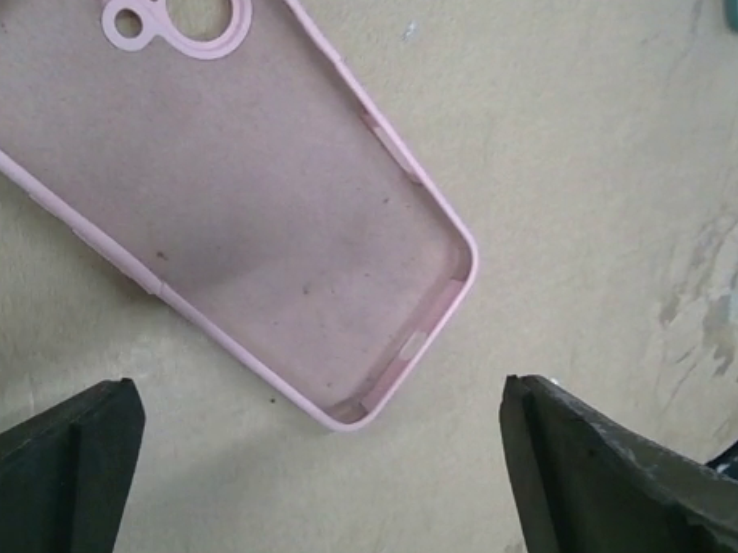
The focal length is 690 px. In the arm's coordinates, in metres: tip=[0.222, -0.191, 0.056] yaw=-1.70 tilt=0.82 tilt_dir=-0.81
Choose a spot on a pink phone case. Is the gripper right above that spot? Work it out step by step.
Pink phone case: pixel (198, 156)
Going straight down, the gripper lands at: (227, 332)
Error right in the picture ≈ -0.005 m
Error up in the picture ≈ 0.048 m
Picture right, in the arm's axes = (cos(yaw), sin(yaw)) = (cos(-1.70), sin(-1.70)) = (-0.129, -0.992)
Picture up, in the arm's axes = (-sin(yaw), cos(yaw)) = (0.992, -0.129)
Move = error right × picture right + error up × picture up = -0.005 × (-0.129, -0.992) + 0.048 × (0.992, -0.129) = (0.048, -0.001) m
Goal = tip + move = (0.222, -0.191) + (0.048, -0.001) = (0.270, -0.192) m
Distance to move = √(0.048² + (-0.001)²) = 0.048 m
Lined up (within 0.02 m)? 0.048 ≥ 0.02, so no
